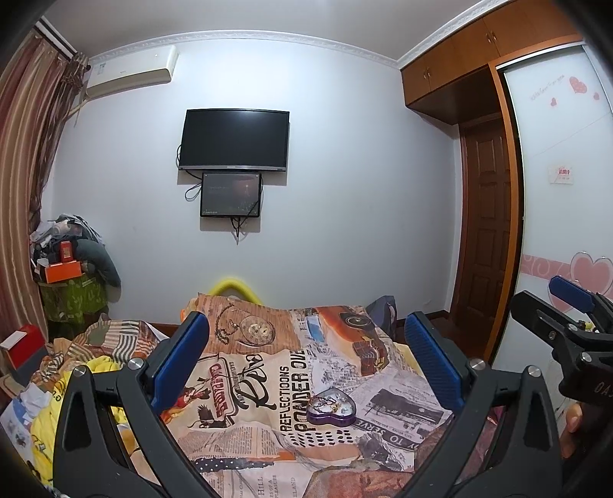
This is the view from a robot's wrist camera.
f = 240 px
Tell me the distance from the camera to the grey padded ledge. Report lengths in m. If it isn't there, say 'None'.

None

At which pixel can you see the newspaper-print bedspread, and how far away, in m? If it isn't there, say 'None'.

268,383, 0.49 m

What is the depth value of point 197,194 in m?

1.45 m, roughly.

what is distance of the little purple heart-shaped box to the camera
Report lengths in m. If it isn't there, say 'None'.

Looks like 0.39 m.

